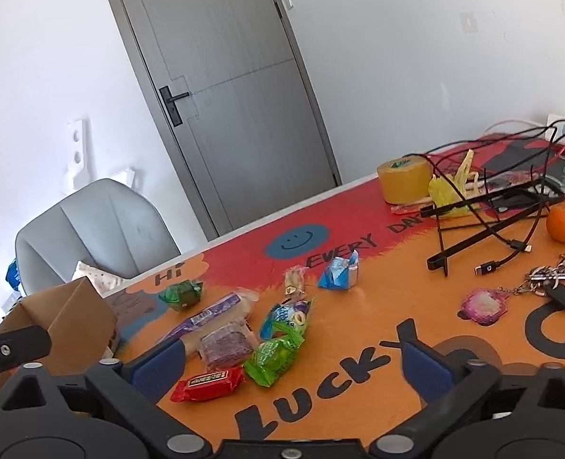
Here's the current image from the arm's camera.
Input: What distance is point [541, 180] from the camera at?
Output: I'd estimate 38.8 centimeters.
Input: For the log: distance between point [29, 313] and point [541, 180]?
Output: 74.2 centimeters or so.
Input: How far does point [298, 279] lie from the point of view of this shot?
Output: About 38.3 centimeters.
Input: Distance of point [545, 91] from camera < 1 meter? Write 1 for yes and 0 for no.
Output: 1
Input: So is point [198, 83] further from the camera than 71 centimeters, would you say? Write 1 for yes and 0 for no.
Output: 1
